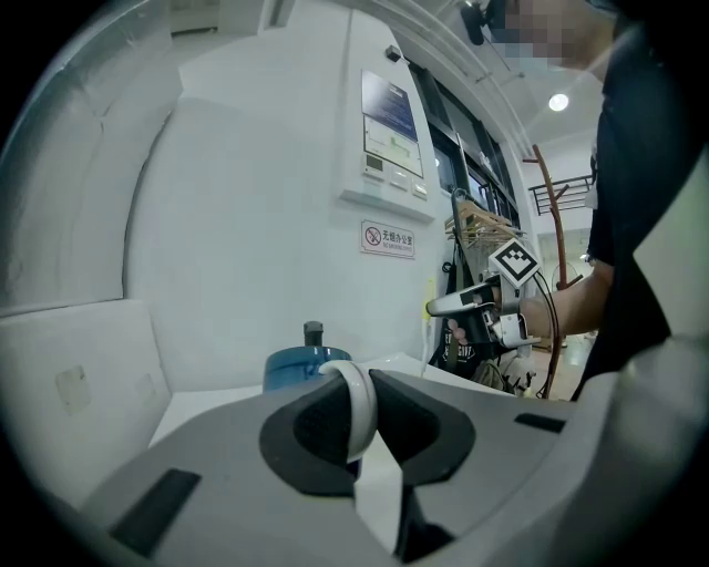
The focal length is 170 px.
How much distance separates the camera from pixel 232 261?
1.159ft

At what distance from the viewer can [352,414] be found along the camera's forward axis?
0.08 metres

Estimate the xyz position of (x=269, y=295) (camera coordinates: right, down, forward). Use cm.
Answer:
(-22.4, 2.7, 39.9)

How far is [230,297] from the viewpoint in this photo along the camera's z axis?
351 millimetres

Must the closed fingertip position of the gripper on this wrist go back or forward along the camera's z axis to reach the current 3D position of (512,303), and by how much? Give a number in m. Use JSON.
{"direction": "forward", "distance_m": 0.073}

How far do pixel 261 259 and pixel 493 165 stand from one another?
363.7cm

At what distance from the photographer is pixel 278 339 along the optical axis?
40.5 centimetres

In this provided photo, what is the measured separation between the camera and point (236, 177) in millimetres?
347

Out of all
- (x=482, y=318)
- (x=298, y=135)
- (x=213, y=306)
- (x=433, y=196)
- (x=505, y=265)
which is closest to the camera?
(x=505, y=265)

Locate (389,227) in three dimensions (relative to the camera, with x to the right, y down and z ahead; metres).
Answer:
(0.120, -0.213, 0.595)

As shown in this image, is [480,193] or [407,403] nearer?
[407,403]

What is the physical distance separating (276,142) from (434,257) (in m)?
0.74

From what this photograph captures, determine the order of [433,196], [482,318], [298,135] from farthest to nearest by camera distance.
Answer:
[433,196] → [298,135] → [482,318]

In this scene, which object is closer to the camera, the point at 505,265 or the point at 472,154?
the point at 505,265

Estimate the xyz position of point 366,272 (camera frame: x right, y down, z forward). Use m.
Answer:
(0.029, -0.039, 0.542)

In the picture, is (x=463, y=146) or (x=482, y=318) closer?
(x=482, y=318)

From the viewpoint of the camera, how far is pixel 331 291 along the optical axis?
0.48m

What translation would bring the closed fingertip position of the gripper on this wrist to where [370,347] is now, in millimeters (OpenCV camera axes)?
(37, 158, 433)

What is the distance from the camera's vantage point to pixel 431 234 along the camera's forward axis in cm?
70.3

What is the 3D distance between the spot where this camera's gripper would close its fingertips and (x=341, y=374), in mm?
23

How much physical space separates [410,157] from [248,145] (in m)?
0.61

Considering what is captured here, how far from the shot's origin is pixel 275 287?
40.6 centimetres

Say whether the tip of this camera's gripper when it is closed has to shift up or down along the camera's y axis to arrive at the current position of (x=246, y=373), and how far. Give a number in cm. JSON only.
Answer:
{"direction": "down", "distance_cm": 17.8}

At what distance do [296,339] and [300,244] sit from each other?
26.2 cm

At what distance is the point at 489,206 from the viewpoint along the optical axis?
191.5 centimetres

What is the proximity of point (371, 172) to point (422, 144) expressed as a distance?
450 millimetres

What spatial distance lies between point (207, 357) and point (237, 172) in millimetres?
491
